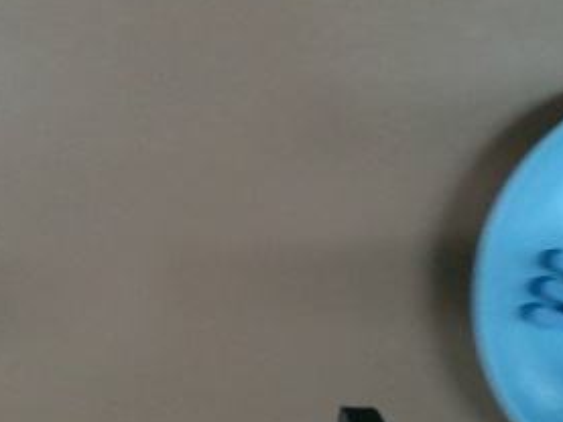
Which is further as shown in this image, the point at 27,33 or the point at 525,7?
the point at 525,7

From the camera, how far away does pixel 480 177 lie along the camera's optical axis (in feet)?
1.294

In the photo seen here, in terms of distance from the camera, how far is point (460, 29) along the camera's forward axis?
1.254ft

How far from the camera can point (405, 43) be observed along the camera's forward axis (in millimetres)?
380

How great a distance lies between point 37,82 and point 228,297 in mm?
140

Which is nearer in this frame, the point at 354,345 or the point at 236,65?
the point at 236,65

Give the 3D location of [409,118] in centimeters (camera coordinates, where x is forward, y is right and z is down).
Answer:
(38.6, 6.0, -4.5)

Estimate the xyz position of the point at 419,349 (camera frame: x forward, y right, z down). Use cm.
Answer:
(40.4, 6.5, 6.7)

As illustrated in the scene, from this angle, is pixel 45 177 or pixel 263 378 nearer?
pixel 45 177

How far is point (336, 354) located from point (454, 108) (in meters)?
0.131

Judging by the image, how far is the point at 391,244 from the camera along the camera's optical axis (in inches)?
15.53

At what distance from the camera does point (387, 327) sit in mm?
401

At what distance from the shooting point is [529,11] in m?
0.385

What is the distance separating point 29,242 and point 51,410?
0.281 feet

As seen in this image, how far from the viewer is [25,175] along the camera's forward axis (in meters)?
0.370

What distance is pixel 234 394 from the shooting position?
0.397 m

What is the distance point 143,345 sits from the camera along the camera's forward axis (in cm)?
38.9

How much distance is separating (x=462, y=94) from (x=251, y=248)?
0.408 feet

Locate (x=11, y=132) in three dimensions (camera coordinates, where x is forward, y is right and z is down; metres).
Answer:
(0.366, -0.130, -0.037)

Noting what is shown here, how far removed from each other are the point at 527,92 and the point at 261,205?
13.7 centimetres

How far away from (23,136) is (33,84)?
2.6cm
